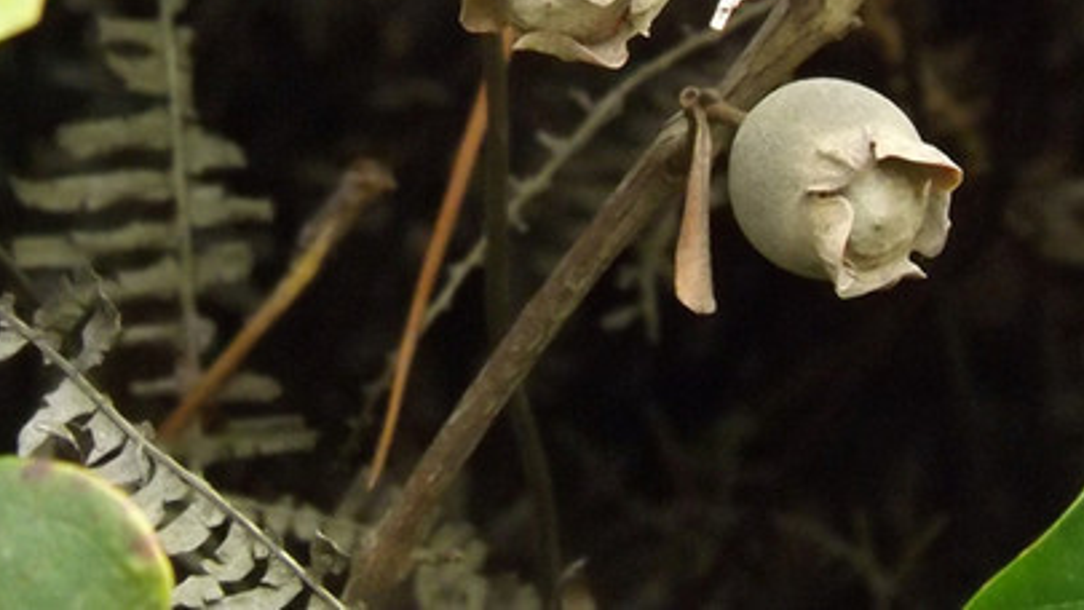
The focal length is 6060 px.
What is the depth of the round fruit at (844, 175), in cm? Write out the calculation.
Opposite edges: (726, 184), (961, 184)
Physical size ≈ 2.4 cm
Size in the image = 961 - 726 = 235 px
Depth = focal length · physical size / size in the image = 6060 · 2.4 / 235 = 61.9 cm
